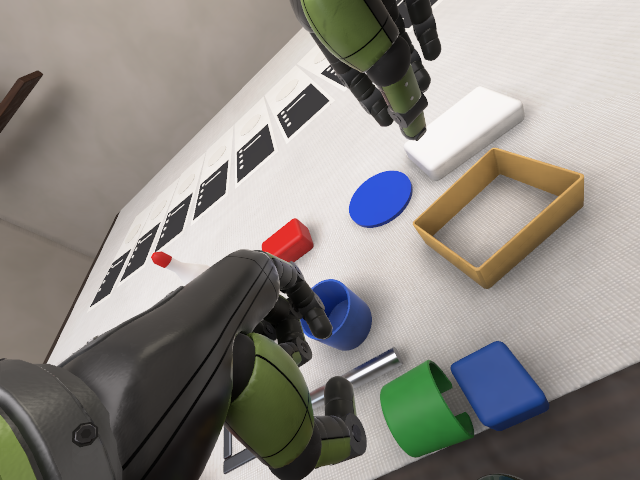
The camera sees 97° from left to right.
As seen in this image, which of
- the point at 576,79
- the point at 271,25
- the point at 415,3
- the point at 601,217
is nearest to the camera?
the point at 415,3

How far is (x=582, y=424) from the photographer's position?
216 mm

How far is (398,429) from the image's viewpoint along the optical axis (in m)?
0.235

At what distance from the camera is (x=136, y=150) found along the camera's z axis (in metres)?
2.215

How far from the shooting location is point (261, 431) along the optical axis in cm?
9.1

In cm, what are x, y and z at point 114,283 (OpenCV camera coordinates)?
(-78.9, 16.7, 108.9)

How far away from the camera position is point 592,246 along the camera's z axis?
265mm

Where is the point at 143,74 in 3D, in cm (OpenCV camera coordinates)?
(-119.7, -112.3, 192.3)

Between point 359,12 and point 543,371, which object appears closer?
point 359,12

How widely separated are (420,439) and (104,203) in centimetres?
295.4

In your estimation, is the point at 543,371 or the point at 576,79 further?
the point at 576,79

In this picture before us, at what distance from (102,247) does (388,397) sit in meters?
1.871

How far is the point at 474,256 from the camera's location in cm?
32.5

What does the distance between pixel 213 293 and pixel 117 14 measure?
7.961 feet

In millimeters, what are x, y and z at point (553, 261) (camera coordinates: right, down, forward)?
(228, 21, 277)

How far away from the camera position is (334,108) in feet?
2.437

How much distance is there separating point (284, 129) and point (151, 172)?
197.6 cm

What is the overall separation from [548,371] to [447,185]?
0.812 feet

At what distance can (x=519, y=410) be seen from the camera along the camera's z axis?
0.205m

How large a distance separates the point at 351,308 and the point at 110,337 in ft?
0.890

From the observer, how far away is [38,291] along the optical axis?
2204mm

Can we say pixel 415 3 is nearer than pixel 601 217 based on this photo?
Yes

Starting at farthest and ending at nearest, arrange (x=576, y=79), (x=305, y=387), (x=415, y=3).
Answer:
(x=576, y=79) → (x=415, y=3) → (x=305, y=387)
